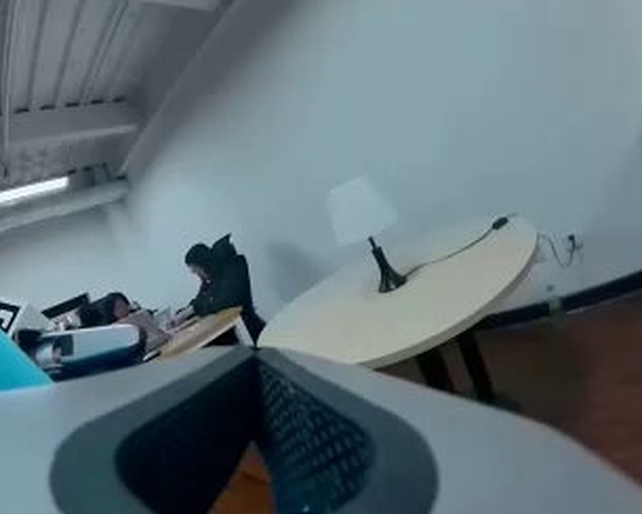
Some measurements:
Depth of point (335, 449) from the viewer in centimeters? Answer in a sentence.
=> I'd estimate 8.1 centimeters.
Depth of point (150, 392) from the viewer in centimeters? Answer in a sentence.
=> I'd estimate 7.6 centimeters.
Depth of point (483, 312) from the viewer in centimeters? Answer in a sentence.
=> I'd estimate 68.5 centimeters.
Depth of point (175, 369) from the viewer in centimeters? Answer in a sentence.
=> I'd estimate 9.0 centimeters.
Depth of point (335, 399) from the viewer in centimeters? Answer in a sentence.
=> I'd estimate 8.5 centimeters.
